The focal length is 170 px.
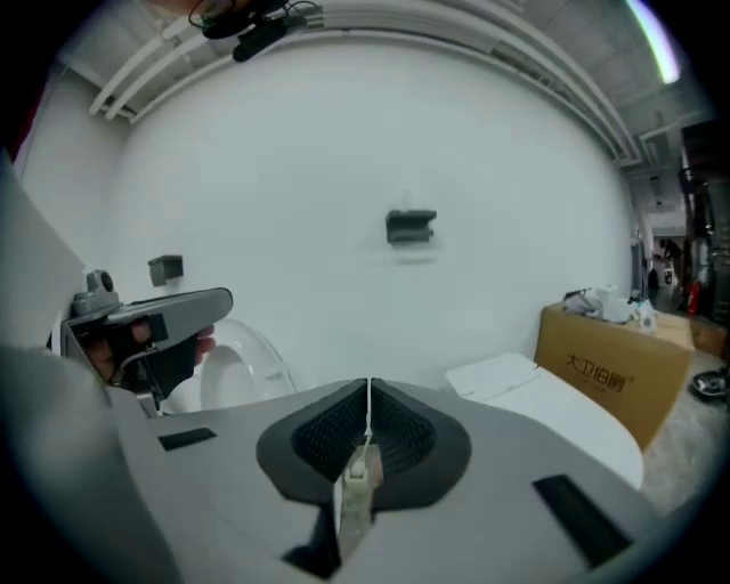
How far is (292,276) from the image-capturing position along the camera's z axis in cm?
59.6

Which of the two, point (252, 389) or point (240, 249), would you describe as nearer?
point (252, 389)

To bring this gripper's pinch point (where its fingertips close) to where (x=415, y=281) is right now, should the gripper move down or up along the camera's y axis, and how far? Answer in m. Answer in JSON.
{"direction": "up", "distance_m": 0.108}

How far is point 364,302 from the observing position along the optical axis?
0.62 metres

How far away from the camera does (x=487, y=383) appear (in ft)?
1.54

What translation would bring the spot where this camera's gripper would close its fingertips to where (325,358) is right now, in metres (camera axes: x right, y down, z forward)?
(-0.152, 0.188, 0.526)

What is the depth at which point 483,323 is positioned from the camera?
645 mm

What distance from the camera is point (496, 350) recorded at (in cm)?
66.0

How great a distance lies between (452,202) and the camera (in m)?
0.59

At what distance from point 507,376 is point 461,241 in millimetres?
532

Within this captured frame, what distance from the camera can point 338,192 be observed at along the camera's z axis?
22.52 inches

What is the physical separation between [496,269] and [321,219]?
736 mm

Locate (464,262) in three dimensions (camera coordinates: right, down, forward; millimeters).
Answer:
(385, -131, 619)

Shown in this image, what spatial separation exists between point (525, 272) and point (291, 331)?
1054mm

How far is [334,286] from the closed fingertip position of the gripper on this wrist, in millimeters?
519

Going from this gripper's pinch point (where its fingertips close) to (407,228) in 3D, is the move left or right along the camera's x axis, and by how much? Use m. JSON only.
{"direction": "right", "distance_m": 0.149}

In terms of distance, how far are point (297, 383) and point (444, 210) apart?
91.3cm

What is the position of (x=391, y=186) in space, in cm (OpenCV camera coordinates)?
(9.3, -41.2, 57.9)

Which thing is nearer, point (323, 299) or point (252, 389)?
point (252, 389)

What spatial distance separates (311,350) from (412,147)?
909mm

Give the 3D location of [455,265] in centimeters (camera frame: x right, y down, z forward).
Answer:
(34.3, -12.0, 61.8)

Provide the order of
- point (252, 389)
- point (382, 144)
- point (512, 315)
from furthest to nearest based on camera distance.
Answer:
point (512, 315) > point (382, 144) > point (252, 389)

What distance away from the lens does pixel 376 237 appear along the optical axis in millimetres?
596

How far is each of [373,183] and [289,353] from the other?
0.73 metres

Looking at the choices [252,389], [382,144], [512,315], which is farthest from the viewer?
[512,315]

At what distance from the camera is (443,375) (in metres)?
0.66
